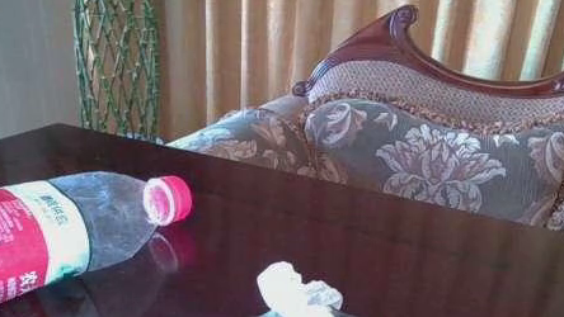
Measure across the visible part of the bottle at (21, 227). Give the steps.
Real size ≈ 5.7 cm
Edges: (8, 186), (40, 285)
Size in pixels = sqrt((40 - 8)^2 + (285 - 186)^2) = 104 px
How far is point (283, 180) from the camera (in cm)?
43.4
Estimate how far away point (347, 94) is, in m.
1.40
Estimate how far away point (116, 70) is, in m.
1.81
